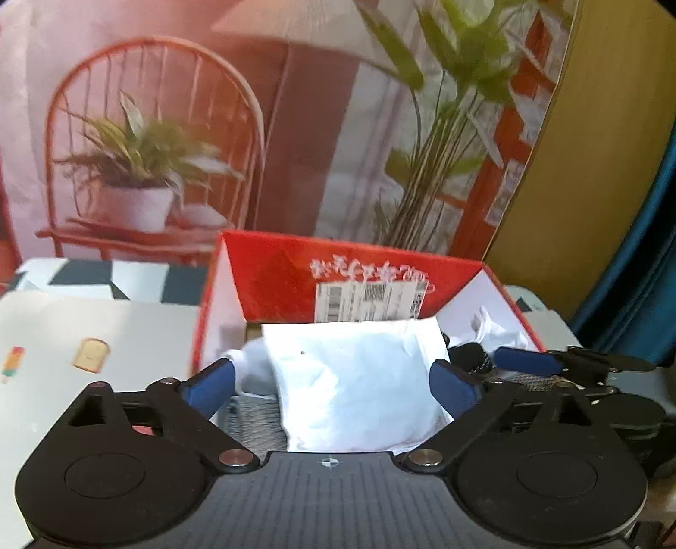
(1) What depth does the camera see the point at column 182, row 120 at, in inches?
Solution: 16.5 inches
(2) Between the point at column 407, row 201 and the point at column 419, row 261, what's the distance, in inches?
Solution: 10.7 inches
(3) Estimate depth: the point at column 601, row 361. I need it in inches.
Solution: 6.6 inches
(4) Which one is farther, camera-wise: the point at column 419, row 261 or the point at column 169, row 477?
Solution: The point at column 419, row 261
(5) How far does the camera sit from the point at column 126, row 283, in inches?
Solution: 14.7 inches
